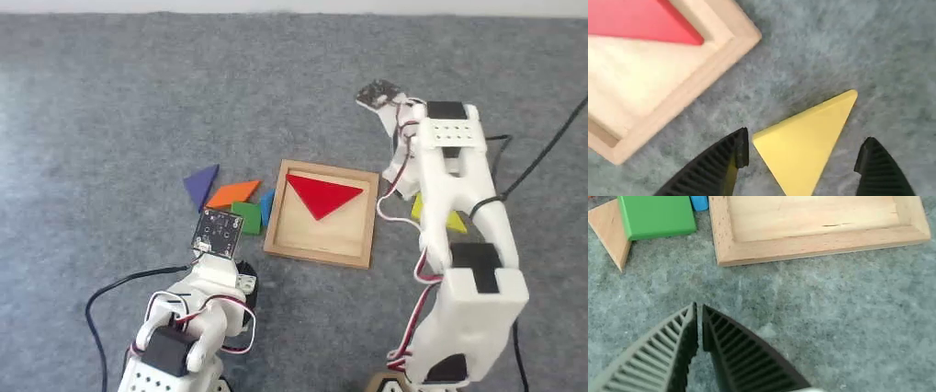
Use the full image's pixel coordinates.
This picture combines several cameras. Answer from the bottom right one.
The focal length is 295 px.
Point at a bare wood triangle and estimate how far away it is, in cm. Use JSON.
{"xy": [611, 233], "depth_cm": 15.3}
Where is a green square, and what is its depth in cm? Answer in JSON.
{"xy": [653, 202], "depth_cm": 15.1}
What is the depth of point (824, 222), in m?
0.170
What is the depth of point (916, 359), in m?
0.162
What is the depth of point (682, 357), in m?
0.102
